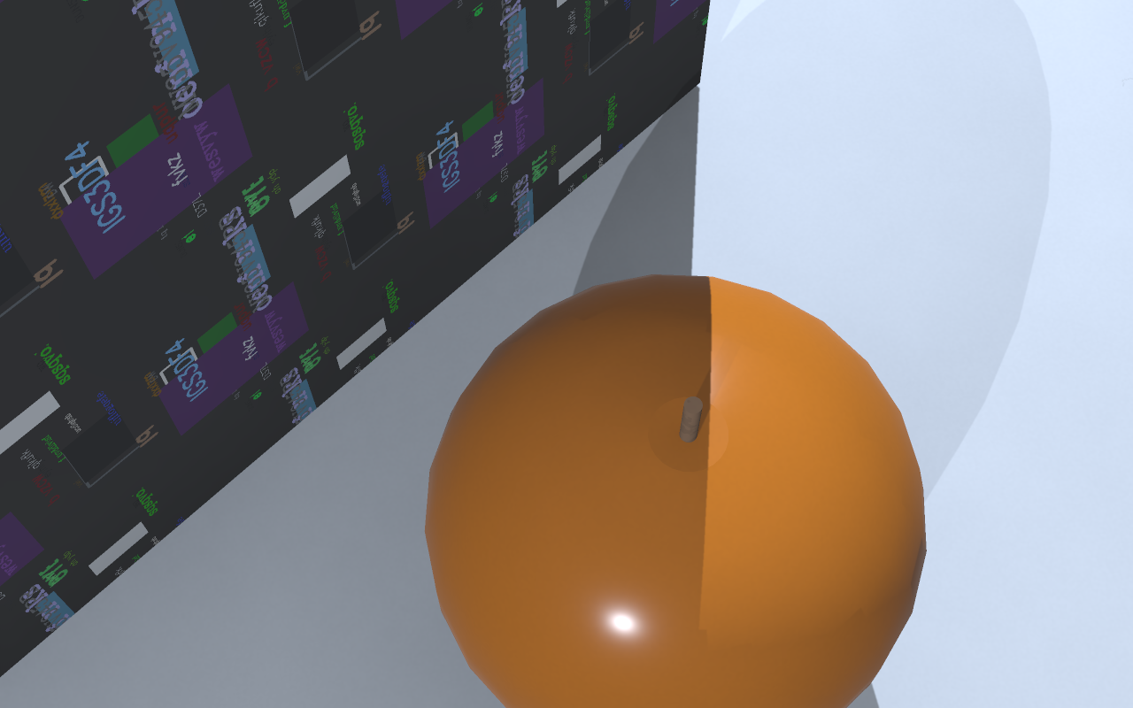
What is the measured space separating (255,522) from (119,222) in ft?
0.306

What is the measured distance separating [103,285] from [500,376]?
0.192ft

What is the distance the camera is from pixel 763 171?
333 millimetres

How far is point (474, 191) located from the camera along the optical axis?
0.296m

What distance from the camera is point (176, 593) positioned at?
29.6 centimetres

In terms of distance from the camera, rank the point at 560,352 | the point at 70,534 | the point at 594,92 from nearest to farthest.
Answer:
1. the point at 560,352
2. the point at 70,534
3. the point at 594,92

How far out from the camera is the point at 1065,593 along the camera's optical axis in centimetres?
29.6

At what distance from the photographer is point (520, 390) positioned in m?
0.242

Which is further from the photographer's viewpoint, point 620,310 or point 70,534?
point 70,534

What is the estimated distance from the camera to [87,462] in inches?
10.22

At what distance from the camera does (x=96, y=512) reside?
274mm

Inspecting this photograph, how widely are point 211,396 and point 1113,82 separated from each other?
0.633ft

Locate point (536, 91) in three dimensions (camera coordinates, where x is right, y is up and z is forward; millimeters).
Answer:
(-5, 45, 287)

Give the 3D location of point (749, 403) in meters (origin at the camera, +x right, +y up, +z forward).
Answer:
(0.026, -0.007, 0.234)

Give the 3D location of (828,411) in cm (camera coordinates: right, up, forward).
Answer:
(3.7, -0.8, 23.8)

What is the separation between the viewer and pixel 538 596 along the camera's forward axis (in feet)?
0.763

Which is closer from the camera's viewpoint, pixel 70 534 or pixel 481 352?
pixel 70 534

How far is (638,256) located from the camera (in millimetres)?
325

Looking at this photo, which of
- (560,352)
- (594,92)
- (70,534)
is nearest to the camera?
(560,352)

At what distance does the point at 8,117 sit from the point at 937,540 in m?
0.181

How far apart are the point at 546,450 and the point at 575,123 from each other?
93mm

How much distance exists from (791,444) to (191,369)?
96 millimetres

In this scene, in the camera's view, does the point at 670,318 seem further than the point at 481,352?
No
